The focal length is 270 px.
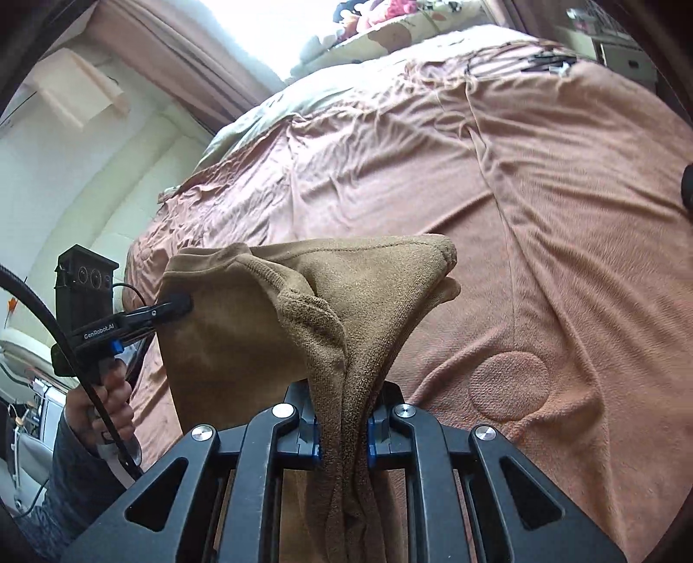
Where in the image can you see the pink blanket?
(542,216)

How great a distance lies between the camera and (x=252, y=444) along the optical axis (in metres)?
0.06

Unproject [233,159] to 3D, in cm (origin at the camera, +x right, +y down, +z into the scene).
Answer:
(-34.7, -40.8, 76.6)

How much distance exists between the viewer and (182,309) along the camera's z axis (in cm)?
16.4

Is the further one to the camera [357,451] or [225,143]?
[225,143]

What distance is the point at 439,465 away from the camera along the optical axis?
55mm

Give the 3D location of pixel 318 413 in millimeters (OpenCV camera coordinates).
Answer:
(-8, 41, 82)

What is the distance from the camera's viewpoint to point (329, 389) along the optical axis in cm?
8.4

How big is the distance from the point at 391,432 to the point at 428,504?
32mm

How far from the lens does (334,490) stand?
79 mm

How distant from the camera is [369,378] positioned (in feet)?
0.28

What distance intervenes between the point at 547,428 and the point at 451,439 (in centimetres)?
15.1

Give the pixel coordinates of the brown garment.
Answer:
[243, 329]

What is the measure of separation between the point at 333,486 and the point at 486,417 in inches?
6.33

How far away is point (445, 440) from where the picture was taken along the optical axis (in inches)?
2.55

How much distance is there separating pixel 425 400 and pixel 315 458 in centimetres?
18.3

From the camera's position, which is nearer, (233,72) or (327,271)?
(327,271)

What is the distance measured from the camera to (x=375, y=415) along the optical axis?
81mm

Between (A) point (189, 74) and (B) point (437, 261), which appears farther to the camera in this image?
(A) point (189, 74)
